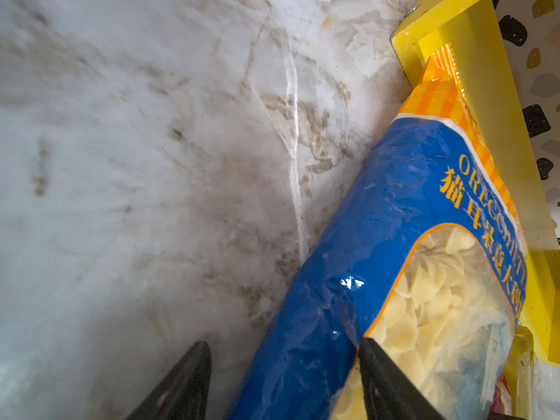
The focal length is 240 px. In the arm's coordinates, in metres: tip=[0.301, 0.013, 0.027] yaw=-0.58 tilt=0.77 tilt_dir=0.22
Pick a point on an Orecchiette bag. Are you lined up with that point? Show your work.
Orecchiette bag: at (432, 251)
Spot straight below the gripper: (282, 357)
Gap right in the picture ≈ 0.071 m
Gap up in the picture ≈ 0.038 m
Picture right, in the arm's axes = (cos(yaw), sin(yaw)) = (cos(-0.58), sin(-0.58)) = (0.836, -0.548)
Picture up, in the arm's axes = (-sin(yaw), cos(yaw)) = (0.548, 0.836)
Move = gap right × picture right + gap up × picture up = 0.071 × (0.836, -0.548) + 0.038 × (0.548, 0.836) = (0.080, -0.007) m
New position = tip + move = (0.301, 0.013) + (0.080, -0.007) = (0.381, 0.006) m
Distance to move = √(0.080² + (-0.007)²) = 0.080 m
Lined up (within 0.02 m)? 0.080 ≥ 0.02, so no
